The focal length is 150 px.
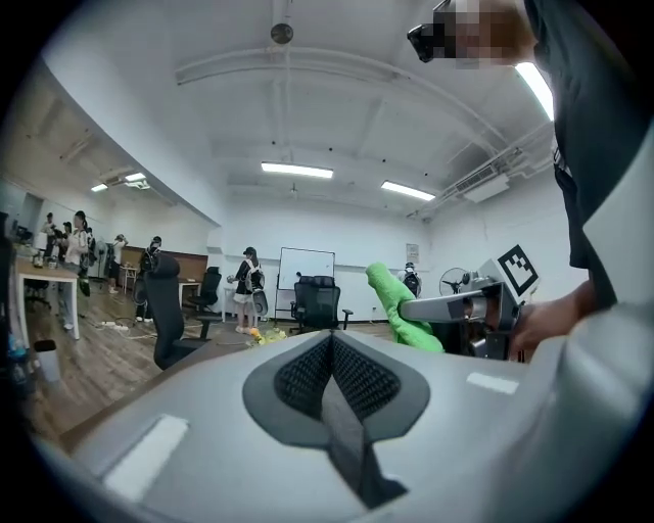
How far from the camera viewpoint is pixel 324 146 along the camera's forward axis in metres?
2.391

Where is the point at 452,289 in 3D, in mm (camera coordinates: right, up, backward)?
(2580, -698, -2670)

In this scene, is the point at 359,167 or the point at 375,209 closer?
the point at 359,167

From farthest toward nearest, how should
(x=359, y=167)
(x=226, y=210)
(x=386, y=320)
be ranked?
(x=386, y=320)
(x=226, y=210)
(x=359, y=167)

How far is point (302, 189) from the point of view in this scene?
3453 mm

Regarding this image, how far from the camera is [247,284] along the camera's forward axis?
93.27 inches

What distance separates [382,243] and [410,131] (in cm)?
259.6

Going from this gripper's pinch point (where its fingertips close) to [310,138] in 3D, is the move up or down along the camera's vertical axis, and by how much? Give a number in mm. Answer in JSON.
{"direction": "up", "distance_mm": 2054}

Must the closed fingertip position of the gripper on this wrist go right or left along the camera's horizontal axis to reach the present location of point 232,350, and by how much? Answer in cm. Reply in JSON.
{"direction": "left", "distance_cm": 40.2}

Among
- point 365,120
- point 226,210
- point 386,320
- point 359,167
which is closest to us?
point 365,120

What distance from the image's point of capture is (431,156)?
2286 millimetres

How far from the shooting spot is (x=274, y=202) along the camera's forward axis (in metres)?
3.520

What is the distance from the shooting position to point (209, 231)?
301.0 centimetres

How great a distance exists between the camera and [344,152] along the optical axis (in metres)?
2.504

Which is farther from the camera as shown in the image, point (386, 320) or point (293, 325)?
point (386, 320)

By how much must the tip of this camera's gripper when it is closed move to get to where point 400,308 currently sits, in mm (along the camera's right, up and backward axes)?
(85, -15, -73)

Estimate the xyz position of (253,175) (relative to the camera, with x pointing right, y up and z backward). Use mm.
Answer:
(-1637, 1787, -2964)

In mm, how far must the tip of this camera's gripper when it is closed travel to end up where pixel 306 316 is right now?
1976

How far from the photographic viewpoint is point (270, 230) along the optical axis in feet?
11.209

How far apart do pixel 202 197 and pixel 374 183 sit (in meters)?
3.525

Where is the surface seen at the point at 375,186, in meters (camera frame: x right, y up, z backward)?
(1.095, 1.631, -3.323)

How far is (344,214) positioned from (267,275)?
2394 millimetres

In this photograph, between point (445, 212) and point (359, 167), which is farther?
point (445, 212)

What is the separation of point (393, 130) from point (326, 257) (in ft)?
8.936

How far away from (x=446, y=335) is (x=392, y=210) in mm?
4350

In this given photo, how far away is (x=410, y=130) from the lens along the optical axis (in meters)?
1.881

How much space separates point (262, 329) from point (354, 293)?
217.1cm
